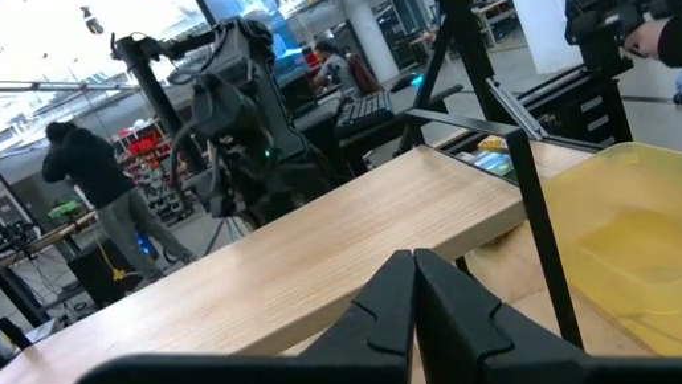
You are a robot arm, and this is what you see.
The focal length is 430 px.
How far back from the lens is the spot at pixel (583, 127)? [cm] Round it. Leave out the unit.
76
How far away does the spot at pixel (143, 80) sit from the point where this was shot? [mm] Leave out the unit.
1102
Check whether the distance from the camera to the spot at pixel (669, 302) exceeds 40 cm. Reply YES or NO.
NO
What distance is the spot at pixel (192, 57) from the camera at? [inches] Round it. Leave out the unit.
48
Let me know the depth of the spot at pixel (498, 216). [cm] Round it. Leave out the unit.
22
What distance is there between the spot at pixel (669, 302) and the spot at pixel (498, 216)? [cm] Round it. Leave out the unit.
13
